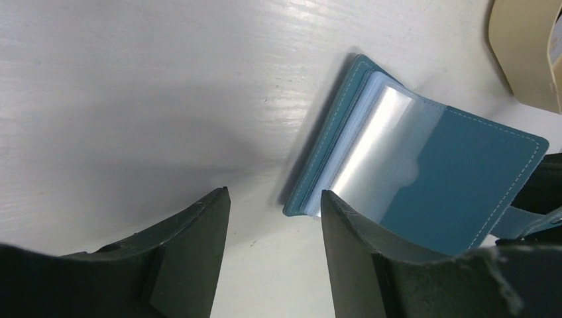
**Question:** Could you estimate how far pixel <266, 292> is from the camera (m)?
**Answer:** Looks like 0.226 m.

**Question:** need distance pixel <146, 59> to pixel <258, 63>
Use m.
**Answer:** About 0.049 m.

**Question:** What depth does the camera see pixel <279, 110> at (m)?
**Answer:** Approximately 0.153 m.

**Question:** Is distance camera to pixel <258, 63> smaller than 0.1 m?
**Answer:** no

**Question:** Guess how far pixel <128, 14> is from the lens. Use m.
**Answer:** It's roughly 0.100 m from the lens.

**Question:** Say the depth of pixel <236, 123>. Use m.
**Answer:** Roughly 0.143 m from the viewpoint.

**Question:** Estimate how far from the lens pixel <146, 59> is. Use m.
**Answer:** About 0.109 m.

